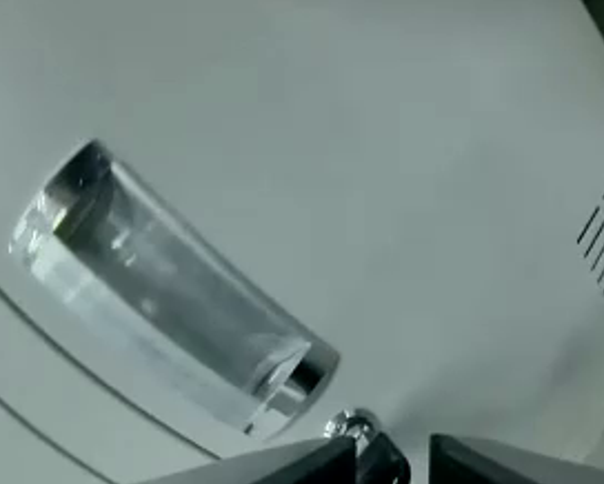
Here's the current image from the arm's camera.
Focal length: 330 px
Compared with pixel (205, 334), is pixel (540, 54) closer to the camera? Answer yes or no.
no
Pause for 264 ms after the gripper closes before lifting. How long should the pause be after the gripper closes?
264 ms
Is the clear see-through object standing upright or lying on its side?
It is lying on its side.
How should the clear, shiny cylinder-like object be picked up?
Gently, gripping across its narrow width
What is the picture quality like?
Soft and slightly blurry, with a grey-green tint
